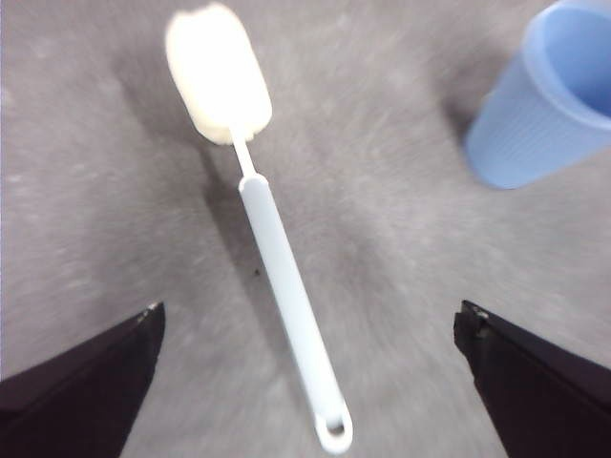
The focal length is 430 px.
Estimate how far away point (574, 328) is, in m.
0.288
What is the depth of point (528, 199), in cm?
32.0
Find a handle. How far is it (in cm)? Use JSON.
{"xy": [331, 415], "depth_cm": 24.6}
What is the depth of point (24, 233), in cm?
27.4
